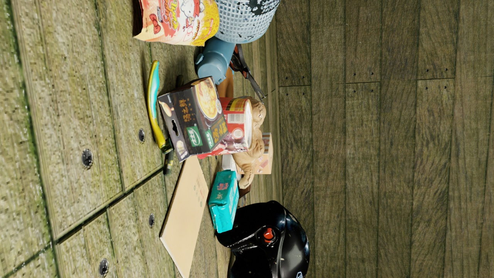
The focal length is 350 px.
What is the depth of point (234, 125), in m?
0.68
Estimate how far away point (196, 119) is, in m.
0.58
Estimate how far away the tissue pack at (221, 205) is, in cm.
83.7
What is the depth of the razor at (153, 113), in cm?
50.8
